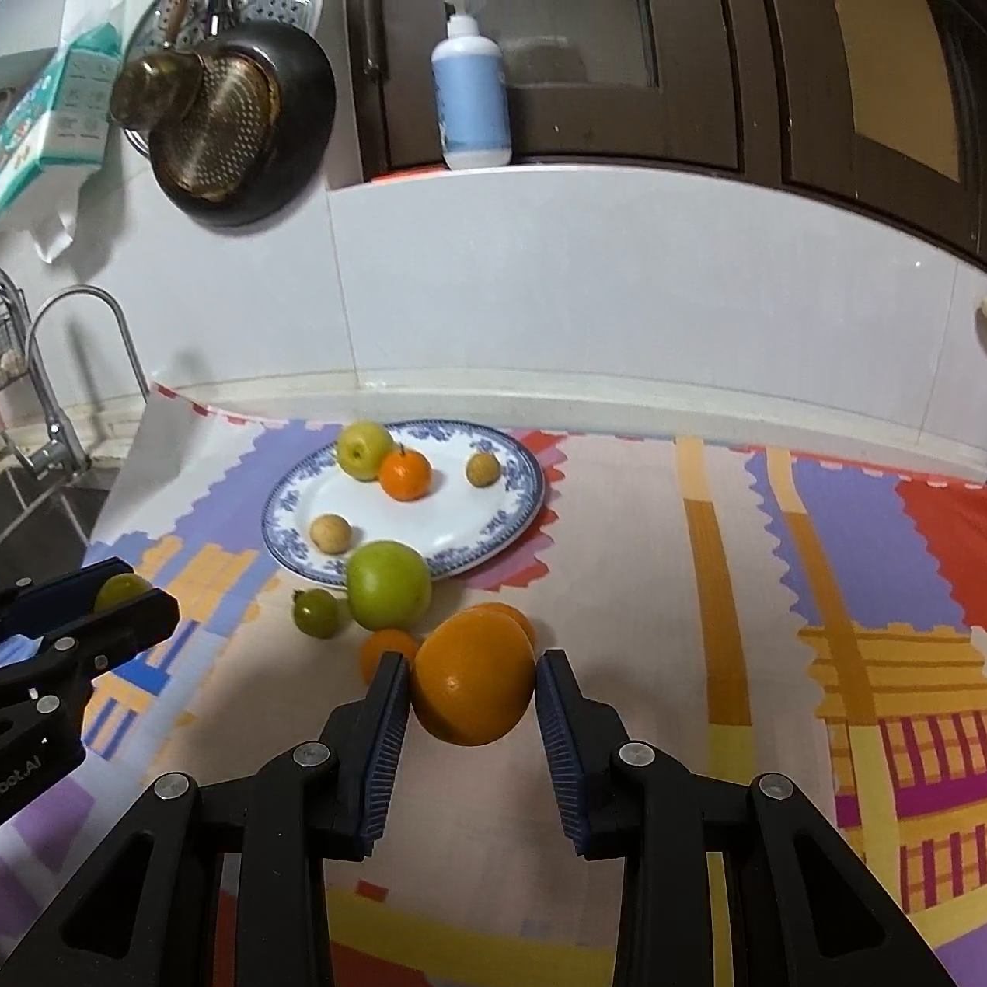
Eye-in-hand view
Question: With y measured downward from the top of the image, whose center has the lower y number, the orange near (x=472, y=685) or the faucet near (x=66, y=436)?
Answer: the faucet

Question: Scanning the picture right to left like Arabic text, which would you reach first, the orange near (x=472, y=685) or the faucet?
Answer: the orange

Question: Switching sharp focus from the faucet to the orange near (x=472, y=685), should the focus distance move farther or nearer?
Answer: nearer

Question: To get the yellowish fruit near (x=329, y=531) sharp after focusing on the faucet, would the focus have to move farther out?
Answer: no

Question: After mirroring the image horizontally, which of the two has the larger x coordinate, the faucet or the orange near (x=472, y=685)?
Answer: the faucet

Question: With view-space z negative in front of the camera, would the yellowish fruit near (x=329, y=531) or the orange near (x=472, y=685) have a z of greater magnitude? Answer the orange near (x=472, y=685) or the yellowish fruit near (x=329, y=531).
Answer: the yellowish fruit

